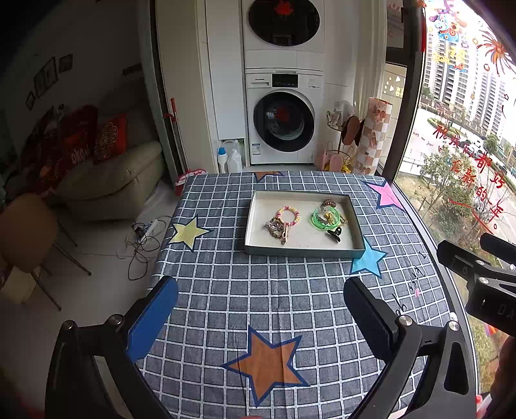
Query: width check, the shallow grey tray vs 0.5 m: is it wider
Result: No
Query: What depth would a depth sensor at the camera report for the shallow grey tray? Round it. Answer in a sentence.
Result: The shallow grey tray sits 0.49 m from the camera.
